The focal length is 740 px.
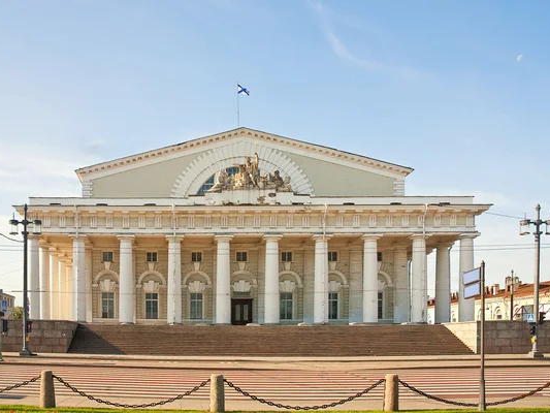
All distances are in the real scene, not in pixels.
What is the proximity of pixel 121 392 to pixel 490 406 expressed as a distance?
424 inches

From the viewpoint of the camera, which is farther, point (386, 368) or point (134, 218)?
point (134, 218)

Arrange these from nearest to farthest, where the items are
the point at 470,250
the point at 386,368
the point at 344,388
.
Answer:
the point at 344,388, the point at 386,368, the point at 470,250

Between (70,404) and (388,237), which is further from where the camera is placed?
(388,237)

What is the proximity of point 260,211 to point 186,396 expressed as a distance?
32888mm

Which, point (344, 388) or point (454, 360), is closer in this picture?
point (344, 388)

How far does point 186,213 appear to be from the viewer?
53991mm

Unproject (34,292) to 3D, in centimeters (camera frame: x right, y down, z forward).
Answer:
(-1713, 614, 5249)

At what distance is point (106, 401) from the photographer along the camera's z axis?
20377mm

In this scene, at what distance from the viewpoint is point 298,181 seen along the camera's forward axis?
58.3 metres

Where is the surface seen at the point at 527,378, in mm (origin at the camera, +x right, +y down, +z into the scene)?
(9474, 6439, 27732)

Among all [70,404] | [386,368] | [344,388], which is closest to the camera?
[70,404]

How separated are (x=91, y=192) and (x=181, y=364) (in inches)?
1038

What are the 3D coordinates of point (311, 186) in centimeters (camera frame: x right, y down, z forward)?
(285, -159, 5836)

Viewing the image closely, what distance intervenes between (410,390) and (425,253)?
31966 millimetres

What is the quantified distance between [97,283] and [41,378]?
41731 millimetres

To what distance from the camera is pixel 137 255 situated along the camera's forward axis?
59400 mm

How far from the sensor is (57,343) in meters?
43.1

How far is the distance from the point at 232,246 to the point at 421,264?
49.3 ft

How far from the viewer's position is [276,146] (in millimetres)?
58564

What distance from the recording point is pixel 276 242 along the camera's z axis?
54.1m

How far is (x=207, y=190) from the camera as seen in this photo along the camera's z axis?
55626 millimetres

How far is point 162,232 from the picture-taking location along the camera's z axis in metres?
54.1
